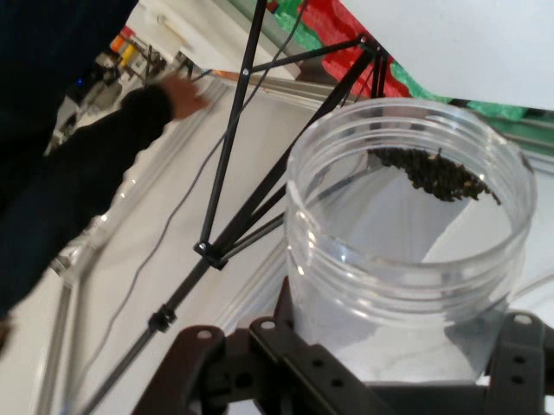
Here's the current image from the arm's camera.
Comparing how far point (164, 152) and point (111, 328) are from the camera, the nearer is point (111, 328).
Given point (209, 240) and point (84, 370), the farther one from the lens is point (84, 370).
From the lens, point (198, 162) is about 2.40 m away.
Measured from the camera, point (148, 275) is 2.02 m away.
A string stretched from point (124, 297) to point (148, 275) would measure 0.17 m.
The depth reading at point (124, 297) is 2.10 m.
